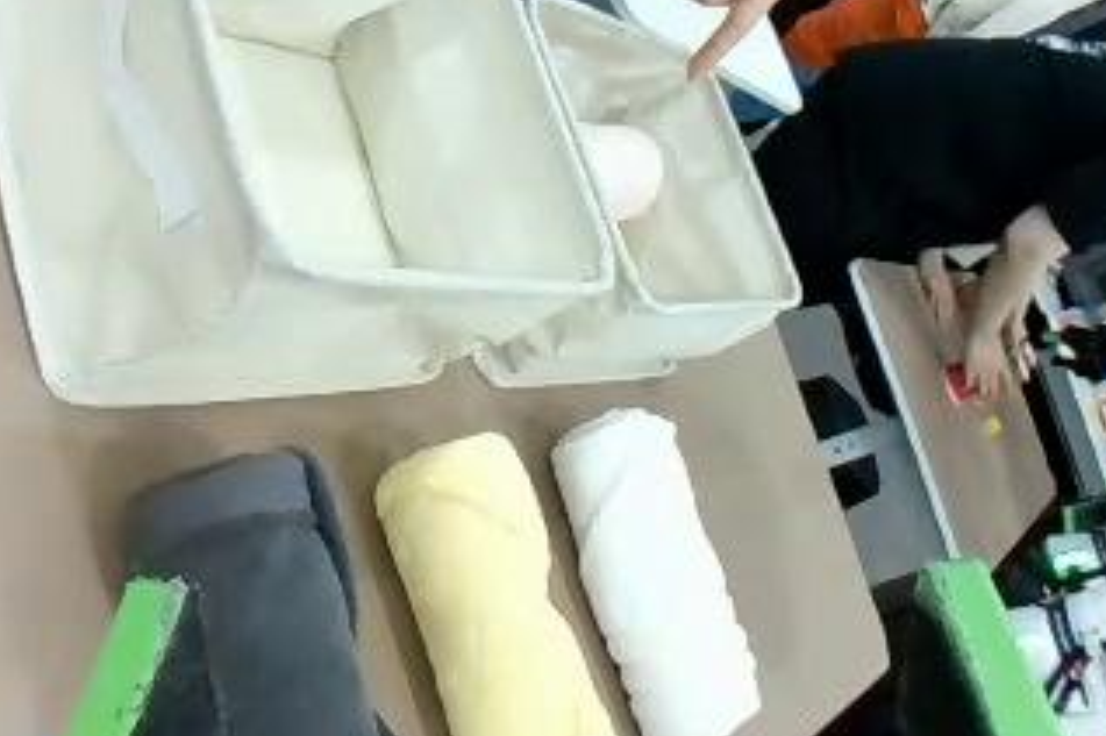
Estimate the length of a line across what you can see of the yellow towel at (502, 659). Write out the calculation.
True span ≈ 6.8 cm
Edge pixels: (438, 683), (569, 635)
Span in pixels = √((569 - 438)² + (683 - 635)²) = 140 px
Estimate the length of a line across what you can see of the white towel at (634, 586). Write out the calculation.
True span ≈ 8.1 cm
Edge pixels: (590, 602), (715, 559)
Span in pixels = √((715 - 590)² + (602 - 559)²) = 132 px
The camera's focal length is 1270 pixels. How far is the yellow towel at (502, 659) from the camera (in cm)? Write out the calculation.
Depth = focal length × true span / span in pixels = 1270 × 6.8 / 140 = 61.7 cm
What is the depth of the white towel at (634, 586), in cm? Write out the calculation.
Depth = focal length × true span / span in pixels = 1270 × 8.1 / 132 = 77.9 cm
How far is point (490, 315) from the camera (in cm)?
61.1
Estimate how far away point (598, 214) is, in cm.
67.0
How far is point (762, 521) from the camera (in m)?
1.030
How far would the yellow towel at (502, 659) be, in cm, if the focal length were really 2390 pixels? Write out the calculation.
Depth = focal length × true span / span in pixels = 2390 × 6.8 / 140 = 116.1 cm
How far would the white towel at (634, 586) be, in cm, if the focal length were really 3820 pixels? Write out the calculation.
Depth = focal length × true span / span in pixels = 3820 × 8.1 / 132 = 234.4 cm
